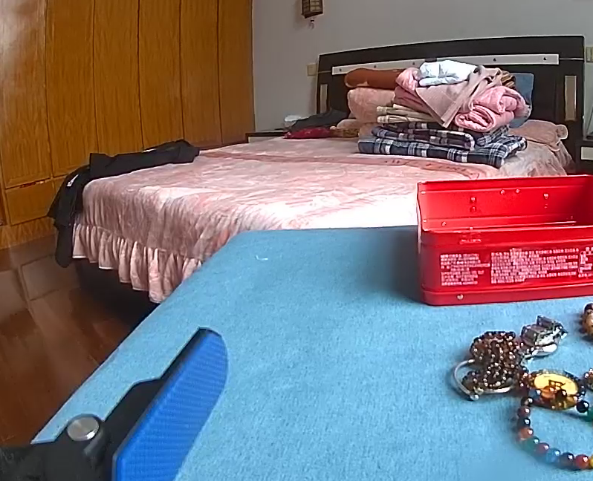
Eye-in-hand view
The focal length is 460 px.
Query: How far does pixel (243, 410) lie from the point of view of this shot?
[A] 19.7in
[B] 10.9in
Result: [B] 10.9in
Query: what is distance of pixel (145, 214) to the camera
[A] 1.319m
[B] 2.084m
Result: [A] 1.319m
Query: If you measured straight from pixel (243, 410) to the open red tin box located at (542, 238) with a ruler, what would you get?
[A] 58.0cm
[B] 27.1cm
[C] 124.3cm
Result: [B] 27.1cm
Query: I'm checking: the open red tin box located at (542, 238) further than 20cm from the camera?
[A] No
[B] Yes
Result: [B] Yes
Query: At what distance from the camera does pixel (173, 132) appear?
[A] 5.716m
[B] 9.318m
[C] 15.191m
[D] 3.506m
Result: [D] 3.506m
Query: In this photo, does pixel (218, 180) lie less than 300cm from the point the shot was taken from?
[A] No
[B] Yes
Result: [B] Yes
